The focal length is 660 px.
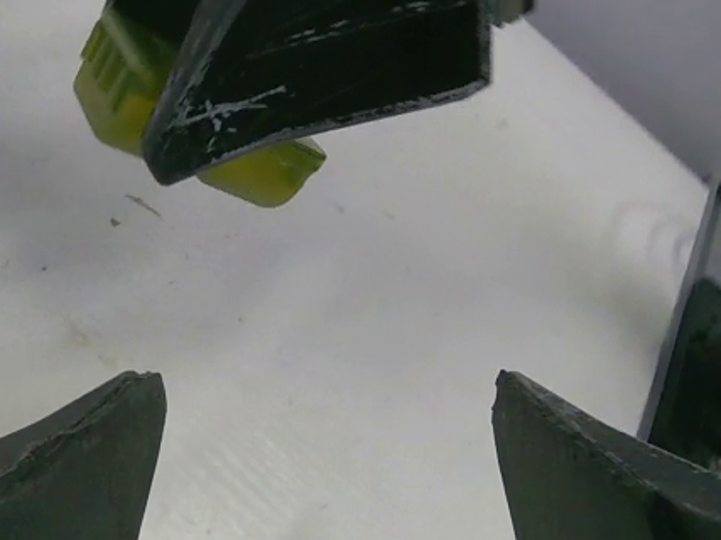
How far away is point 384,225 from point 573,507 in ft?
0.80

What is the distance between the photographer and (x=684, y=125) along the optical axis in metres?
0.65

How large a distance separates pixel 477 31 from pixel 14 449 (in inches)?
4.66

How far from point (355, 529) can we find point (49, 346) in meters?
0.12

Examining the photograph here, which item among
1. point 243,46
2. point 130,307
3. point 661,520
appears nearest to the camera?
point 661,520

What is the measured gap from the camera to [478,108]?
18.30 inches

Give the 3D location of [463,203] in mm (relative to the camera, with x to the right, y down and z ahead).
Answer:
(58, -37, 383)

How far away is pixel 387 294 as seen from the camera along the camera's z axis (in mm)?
303

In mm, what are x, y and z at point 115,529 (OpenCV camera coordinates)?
(-44, 47, 115)

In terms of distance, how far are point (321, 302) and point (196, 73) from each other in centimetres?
15.5

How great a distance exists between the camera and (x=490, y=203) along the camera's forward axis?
39.8 cm

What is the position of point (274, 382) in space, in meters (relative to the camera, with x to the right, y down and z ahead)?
(-0.032, 0.042, 0.242)

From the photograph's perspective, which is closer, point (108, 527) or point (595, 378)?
point (108, 527)

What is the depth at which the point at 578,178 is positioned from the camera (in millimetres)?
483

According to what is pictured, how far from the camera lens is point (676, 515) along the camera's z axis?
0.07m

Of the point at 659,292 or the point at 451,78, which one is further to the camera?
the point at 659,292

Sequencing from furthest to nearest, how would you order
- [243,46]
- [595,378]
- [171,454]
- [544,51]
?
[544,51] > [595,378] > [171,454] > [243,46]

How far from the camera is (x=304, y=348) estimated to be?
259 millimetres

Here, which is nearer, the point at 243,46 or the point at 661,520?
the point at 661,520

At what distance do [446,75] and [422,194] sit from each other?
0.707ft

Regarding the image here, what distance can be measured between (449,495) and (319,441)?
58mm

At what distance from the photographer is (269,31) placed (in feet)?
0.44

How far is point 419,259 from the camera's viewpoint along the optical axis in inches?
13.04
